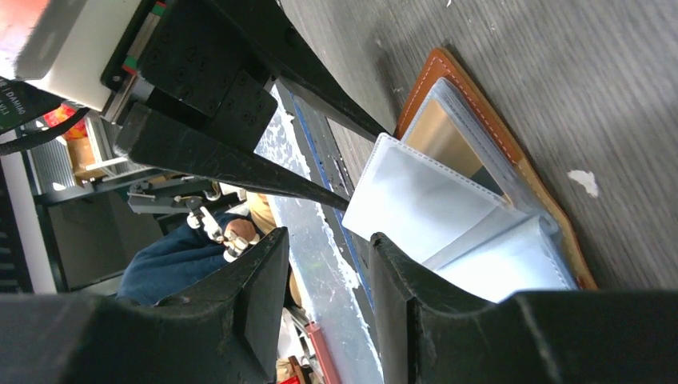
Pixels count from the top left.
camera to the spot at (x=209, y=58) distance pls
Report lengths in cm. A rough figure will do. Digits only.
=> 15
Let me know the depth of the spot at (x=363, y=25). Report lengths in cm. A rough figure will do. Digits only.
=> 20
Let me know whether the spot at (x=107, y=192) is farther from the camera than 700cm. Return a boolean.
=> False
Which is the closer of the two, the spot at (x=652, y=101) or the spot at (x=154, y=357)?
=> spot at (x=154, y=357)
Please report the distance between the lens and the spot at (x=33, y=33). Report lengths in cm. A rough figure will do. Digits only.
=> 10
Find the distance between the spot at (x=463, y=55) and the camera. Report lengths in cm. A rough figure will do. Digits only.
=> 14
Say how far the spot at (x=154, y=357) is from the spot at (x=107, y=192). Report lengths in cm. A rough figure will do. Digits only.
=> 483
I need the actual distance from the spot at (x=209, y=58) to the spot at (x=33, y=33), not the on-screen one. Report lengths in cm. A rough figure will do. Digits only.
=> 7
